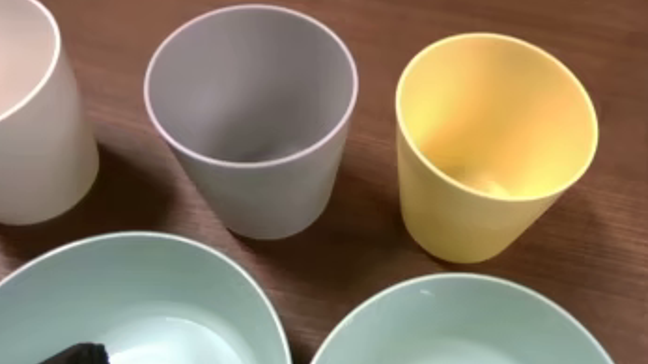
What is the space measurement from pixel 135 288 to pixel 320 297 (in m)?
0.076

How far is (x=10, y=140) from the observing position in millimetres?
229

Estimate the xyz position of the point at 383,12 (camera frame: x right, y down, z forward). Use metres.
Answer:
(0.036, -0.103, 0.363)

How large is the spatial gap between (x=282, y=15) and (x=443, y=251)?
0.121 meters

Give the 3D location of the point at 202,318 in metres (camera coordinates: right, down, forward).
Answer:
(-0.050, 0.057, 0.265)

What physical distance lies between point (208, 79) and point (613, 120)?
0.710 feet

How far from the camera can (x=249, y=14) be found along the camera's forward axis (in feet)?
0.803

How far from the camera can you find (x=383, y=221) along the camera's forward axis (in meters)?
0.291

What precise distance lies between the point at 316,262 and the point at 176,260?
6.5 cm

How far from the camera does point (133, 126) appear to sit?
32.2 centimetres

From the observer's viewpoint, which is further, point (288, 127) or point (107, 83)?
point (107, 83)

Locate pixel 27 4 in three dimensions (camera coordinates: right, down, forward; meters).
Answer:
(-0.114, -0.069, 0.249)

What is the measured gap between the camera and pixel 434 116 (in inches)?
10.47

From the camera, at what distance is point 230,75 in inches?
10.49

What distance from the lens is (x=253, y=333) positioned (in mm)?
245

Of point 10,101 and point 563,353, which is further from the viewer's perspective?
point 10,101

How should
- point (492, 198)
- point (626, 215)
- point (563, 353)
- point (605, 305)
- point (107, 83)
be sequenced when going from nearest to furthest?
point (492, 198) → point (563, 353) → point (605, 305) → point (626, 215) → point (107, 83)

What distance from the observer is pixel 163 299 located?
26.4cm

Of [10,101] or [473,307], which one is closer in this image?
[473,307]

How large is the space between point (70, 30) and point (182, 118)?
14.5 cm

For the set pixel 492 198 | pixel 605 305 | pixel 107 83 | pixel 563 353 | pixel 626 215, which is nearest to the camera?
pixel 492 198

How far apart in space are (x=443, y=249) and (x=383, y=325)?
50mm

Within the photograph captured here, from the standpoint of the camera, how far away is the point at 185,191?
0.990ft
